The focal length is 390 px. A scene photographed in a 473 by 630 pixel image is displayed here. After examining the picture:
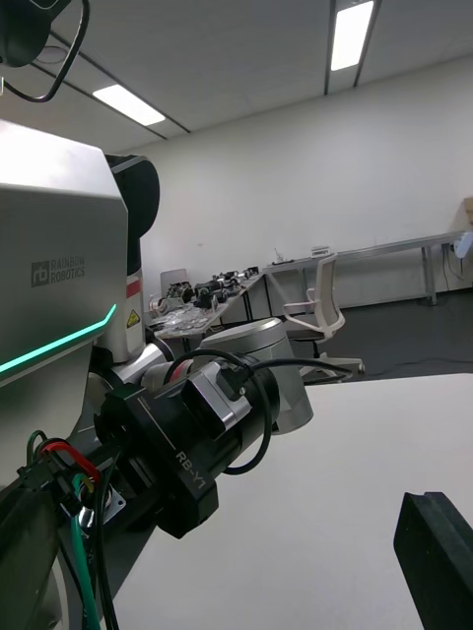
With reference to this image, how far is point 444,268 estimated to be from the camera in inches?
176.02

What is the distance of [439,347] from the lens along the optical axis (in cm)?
325.2

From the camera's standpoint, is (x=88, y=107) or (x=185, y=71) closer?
(x=185, y=71)

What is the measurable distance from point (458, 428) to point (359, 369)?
2.345 meters

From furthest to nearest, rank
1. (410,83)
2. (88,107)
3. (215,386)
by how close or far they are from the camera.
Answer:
(410,83)
(88,107)
(215,386)

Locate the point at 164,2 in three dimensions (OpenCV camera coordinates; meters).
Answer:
(-0.441, -2.071, 2.523)

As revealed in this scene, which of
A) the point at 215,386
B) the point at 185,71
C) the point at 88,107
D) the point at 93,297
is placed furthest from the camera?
the point at 88,107

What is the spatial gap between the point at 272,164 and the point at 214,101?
97.3 centimetres

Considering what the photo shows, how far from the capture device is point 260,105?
4386 millimetres

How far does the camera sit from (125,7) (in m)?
2.512

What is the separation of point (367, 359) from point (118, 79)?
3.277 meters

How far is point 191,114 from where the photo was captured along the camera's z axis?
14.215ft

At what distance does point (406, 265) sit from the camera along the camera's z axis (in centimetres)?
455.3

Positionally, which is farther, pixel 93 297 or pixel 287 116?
pixel 287 116

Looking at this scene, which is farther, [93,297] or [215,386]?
[93,297]

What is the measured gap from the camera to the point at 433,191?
4.252 metres

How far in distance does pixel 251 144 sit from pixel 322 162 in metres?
0.879

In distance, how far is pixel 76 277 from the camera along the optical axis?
11.41 inches

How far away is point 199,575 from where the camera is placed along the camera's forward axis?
609mm

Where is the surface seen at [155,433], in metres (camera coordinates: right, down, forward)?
(-0.055, 0.085, 0.279)

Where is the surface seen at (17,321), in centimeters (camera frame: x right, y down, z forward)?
(-13.4, 0.3, 24.1)

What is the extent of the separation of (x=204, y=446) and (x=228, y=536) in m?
0.485

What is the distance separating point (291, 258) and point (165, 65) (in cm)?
244.6
